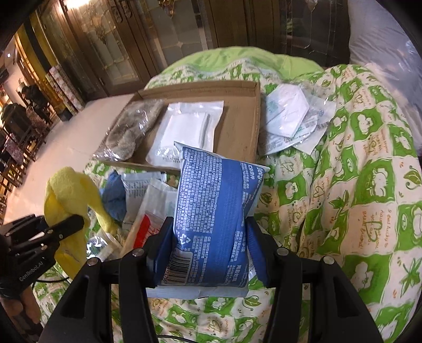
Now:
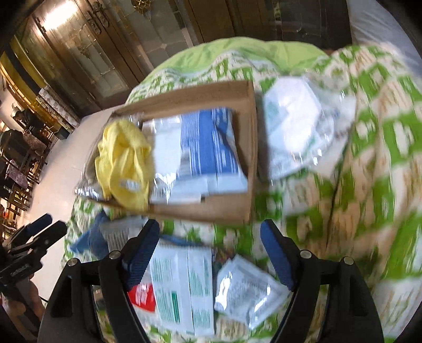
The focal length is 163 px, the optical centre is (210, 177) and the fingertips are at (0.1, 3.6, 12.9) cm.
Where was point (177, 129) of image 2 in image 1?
[195, 112]
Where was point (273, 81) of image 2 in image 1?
[276, 86]
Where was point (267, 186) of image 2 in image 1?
[264, 160]
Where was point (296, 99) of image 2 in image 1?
[291, 100]
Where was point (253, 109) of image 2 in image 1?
[258, 104]
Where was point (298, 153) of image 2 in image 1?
[288, 137]
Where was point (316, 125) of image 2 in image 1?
[304, 118]
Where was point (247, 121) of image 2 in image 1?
[252, 112]
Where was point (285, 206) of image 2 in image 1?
[277, 174]
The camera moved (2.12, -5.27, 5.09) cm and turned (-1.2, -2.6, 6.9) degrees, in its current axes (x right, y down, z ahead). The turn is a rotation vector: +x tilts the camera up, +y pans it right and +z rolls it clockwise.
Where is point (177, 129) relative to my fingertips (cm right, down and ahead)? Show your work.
In image 1: (195, 112)
Lens distortion: too large to triangulate
Depth by eye ≈ 23.3 cm
Right of the camera ≈ -4.9 cm
Down from the camera ≈ -7.2 cm
From the fingertips = (right, down, depth) − fingertips = (-4.9, -7.2, 23.3) − (0.1, 3.6, 12.9) = (-5.0, -10.8, 10.4) cm
Between the fingers? no
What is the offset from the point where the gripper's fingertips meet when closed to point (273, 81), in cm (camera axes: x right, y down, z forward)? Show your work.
In image 1: (276, 86)
Lens distortion: too large to triangulate
Depth by eye ≈ 21.8 cm
Right of the camera ≈ 10.4 cm
Down from the camera ≈ -15.8 cm
From the fingertips = (right, down, depth) − fingertips = (10.4, -15.8, 21.8) − (0.1, 3.6, 12.9) = (10.3, -19.4, 8.9) cm
Between the fingers? no
